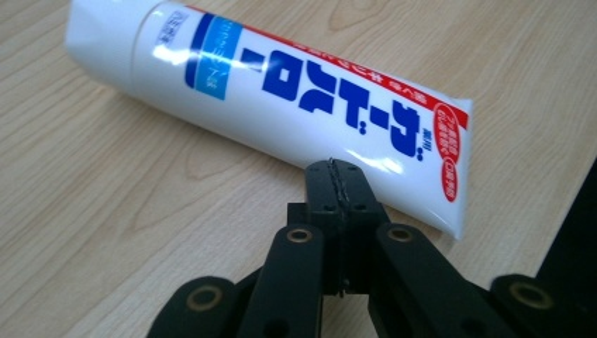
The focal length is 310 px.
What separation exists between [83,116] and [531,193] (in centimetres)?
19.2

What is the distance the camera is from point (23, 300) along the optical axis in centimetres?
10.4

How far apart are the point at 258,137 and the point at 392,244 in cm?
6.1

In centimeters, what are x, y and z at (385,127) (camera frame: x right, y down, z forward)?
(3.1, -1.5, 10.9)

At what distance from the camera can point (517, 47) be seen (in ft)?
0.51

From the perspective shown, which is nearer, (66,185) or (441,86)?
(66,185)

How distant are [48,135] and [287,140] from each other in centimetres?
10.1

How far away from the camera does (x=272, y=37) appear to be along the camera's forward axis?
0.358 ft

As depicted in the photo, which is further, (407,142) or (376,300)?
(407,142)

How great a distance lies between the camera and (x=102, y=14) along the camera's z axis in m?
0.10

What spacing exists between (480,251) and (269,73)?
0.342 ft

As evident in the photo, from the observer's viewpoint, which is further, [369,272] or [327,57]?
[327,57]

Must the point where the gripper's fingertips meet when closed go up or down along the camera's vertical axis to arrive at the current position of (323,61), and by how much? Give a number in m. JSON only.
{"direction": "up", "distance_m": 0.046}

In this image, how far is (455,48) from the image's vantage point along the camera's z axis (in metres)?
0.15

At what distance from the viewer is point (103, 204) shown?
117 mm

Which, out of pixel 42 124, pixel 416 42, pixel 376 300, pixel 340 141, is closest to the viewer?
pixel 376 300

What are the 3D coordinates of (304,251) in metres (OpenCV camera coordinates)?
(0.001, 0.017, 0.065)

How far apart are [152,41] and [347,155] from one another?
7.4cm

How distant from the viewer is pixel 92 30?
0.10 m

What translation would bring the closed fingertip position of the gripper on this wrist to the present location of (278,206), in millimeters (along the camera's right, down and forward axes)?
(-18, 7, 6)

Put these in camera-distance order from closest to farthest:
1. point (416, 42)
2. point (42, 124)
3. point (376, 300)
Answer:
point (376, 300) → point (42, 124) → point (416, 42)

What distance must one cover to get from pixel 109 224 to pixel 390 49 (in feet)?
0.48

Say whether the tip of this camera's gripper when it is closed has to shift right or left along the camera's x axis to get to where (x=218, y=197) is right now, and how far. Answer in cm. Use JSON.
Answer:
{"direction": "left", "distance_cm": 4.1}

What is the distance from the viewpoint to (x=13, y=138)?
124 millimetres

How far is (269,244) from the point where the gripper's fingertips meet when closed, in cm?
2.9

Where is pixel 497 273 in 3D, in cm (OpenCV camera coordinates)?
(7.6, 4.0, 11.5)

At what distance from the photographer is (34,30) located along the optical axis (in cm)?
14.2
